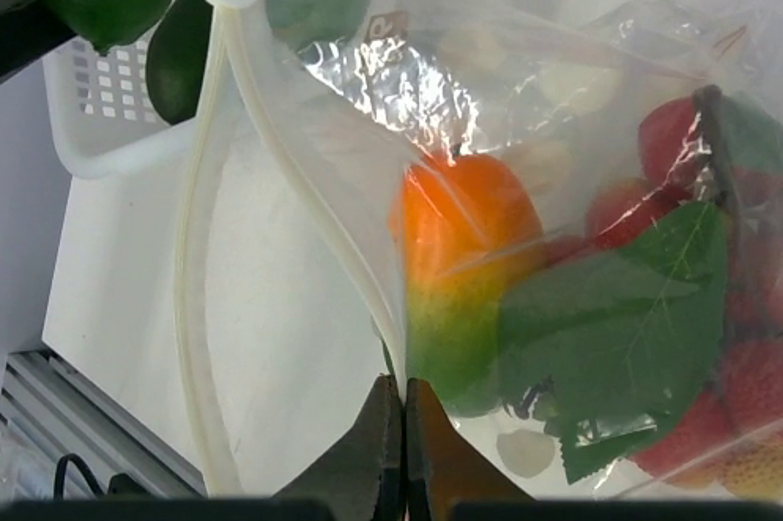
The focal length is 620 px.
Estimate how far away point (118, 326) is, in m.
0.545
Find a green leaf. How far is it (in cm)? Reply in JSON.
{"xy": [619, 325], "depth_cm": 19.8}
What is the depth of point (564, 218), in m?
0.225
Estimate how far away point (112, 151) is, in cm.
37.2
